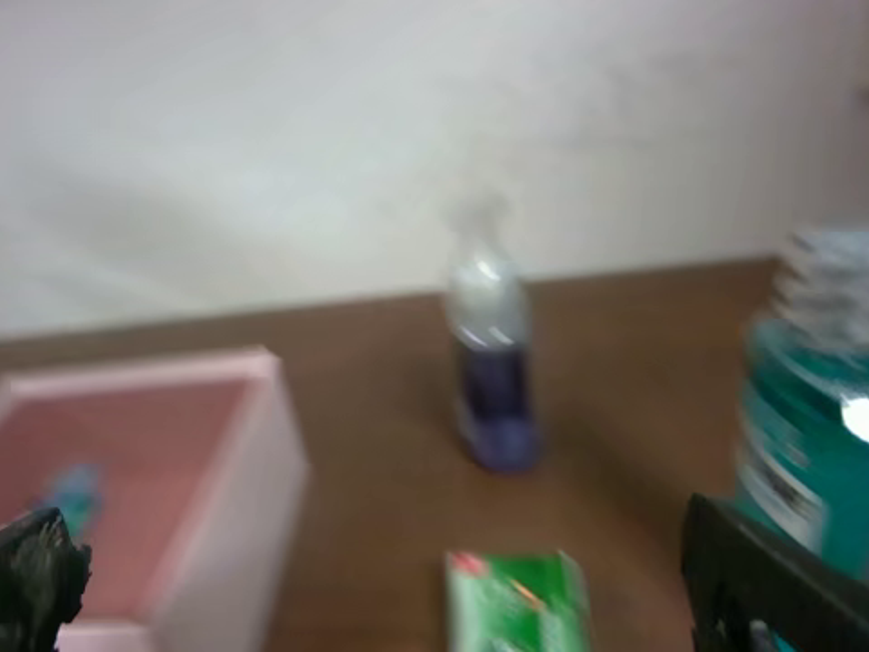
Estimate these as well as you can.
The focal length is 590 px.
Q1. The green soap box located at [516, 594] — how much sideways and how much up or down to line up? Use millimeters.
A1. right: 70, then down: 140

